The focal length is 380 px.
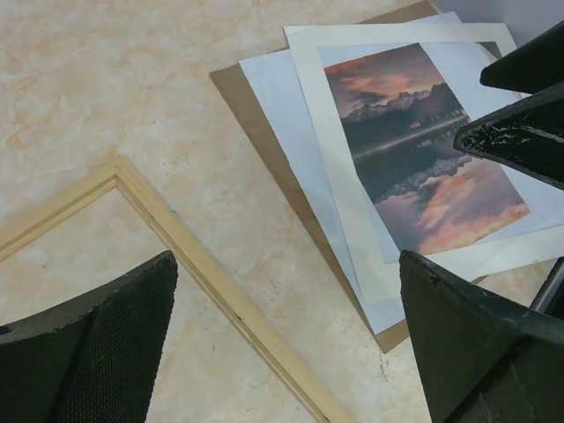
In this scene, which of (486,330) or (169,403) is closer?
(486,330)

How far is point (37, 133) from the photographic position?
1.318 ft

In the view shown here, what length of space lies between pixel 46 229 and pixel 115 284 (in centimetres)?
31.8

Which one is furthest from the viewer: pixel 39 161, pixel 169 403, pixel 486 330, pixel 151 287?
pixel 39 161

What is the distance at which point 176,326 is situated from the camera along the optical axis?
14.30 inches

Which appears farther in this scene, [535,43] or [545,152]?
[535,43]

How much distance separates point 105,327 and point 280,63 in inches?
18.05

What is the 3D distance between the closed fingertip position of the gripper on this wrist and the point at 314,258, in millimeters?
266

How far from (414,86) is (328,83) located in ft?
0.41

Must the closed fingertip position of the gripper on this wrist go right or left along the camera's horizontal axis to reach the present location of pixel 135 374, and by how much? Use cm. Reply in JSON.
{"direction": "left", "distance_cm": 4.4}

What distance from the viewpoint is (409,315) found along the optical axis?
5.36 inches

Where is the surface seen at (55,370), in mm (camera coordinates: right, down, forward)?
(-43, 30, 72)

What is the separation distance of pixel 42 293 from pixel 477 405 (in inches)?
14.80

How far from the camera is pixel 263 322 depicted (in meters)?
0.38

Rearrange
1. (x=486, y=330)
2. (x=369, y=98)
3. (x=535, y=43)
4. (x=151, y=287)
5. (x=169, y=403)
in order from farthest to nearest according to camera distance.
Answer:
(x=369, y=98)
(x=169, y=403)
(x=535, y=43)
(x=151, y=287)
(x=486, y=330)

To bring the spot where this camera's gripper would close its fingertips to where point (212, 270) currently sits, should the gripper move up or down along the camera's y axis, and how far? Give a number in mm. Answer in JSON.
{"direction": "down", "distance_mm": 40}

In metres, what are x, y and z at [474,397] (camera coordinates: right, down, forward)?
(0.045, 0.044, 0.088)

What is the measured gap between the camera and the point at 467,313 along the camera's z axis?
0.297 feet

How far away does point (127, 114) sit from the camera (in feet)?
1.41

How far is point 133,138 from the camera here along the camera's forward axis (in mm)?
420

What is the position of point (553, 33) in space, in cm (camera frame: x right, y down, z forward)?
(17.5, -11.5, 23.9)

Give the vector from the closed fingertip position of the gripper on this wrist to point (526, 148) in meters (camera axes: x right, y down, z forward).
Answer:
(0.127, -0.053, 0.048)

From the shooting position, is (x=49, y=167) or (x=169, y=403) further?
(x=49, y=167)

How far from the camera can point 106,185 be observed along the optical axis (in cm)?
39.7

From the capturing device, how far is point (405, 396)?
14.96 inches

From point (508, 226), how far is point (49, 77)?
573 mm

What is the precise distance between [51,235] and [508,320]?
15.63 inches
